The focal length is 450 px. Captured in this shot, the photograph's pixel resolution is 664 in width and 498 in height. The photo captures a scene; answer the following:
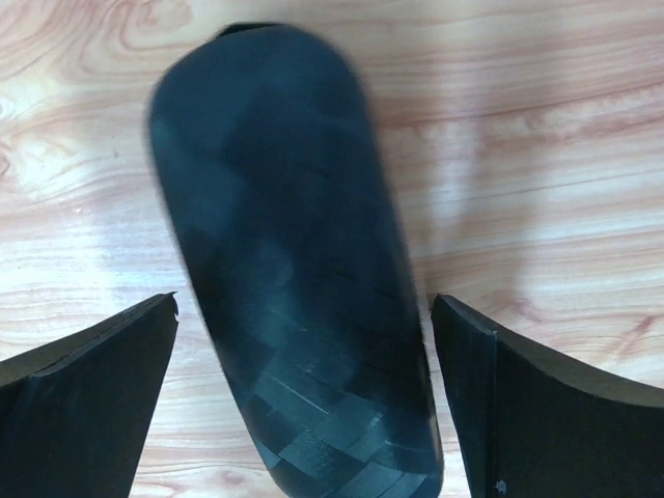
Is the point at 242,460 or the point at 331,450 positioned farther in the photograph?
the point at 242,460

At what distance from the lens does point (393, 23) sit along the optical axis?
12.2cm

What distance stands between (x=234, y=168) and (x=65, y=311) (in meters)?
0.112

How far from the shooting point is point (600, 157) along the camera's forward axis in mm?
128

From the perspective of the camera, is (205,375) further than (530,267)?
Yes

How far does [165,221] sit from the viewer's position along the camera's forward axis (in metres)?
0.152

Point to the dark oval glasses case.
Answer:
(288, 250)

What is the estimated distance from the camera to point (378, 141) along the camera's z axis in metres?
0.128

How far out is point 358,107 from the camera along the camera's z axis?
0.119m

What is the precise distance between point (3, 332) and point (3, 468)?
139mm

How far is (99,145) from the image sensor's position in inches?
5.69

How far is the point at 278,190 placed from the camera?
109mm

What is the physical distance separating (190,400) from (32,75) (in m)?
0.130

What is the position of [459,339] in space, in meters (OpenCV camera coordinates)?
(0.035, 0.025, 0.122)

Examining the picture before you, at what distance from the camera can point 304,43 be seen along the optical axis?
113mm

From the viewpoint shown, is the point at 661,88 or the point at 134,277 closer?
the point at 661,88

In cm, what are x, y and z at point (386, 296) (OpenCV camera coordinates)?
(1.5, 1.3, 12.1)

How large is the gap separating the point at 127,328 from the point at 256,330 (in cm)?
3.3
